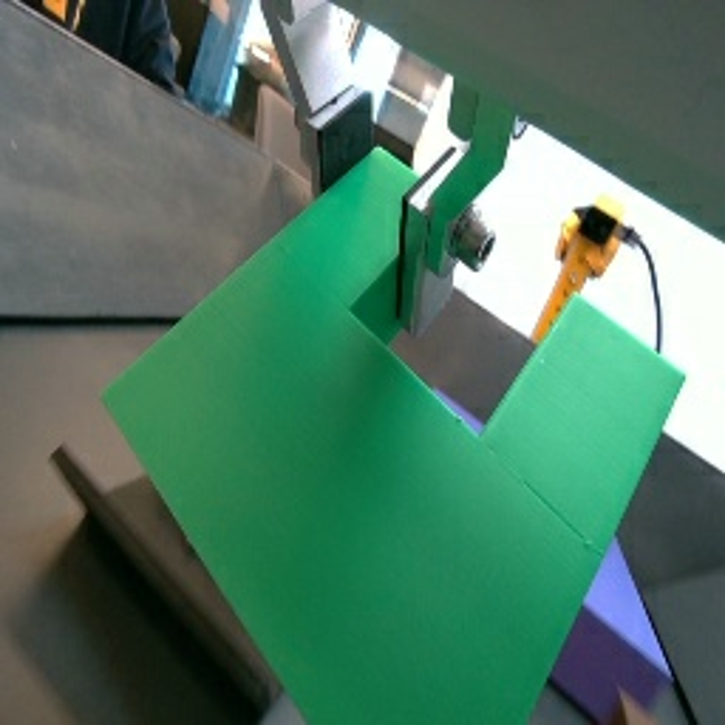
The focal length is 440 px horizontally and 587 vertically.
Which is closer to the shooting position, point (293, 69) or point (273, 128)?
point (293, 69)

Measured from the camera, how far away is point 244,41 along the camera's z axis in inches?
118.27

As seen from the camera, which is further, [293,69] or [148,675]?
[148,675]

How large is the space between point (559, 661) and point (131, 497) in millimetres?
296

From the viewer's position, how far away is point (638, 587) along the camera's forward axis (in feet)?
1.791

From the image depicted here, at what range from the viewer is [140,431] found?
0.327ft

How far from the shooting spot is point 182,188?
49.9 cm

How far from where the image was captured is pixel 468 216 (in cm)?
11.3

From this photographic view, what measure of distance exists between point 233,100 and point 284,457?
328.9cm

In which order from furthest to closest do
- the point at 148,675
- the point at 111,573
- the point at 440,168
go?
the point at 111,573, the point at 148,675, the point at 440,168

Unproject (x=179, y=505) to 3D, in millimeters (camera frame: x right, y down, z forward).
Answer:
(-37, 23, 92)

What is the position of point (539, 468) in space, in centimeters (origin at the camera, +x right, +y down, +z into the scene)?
(3.9, 1.7, 9.4)

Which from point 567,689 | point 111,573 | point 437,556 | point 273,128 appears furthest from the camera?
point 273,128

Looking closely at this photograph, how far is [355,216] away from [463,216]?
0.105 ft

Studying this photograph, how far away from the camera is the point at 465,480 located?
0.305 feet

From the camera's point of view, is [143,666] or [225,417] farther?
[143,666]

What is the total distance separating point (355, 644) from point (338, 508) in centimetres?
2.0

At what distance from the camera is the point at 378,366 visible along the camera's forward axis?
0.106 metres

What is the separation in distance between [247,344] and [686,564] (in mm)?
629

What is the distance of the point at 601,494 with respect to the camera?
0.301 feet

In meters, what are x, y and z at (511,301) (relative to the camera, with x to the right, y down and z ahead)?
(0.260, -0.075, 0.731)

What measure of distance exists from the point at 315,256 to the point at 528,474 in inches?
2.68

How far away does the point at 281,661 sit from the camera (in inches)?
3.15
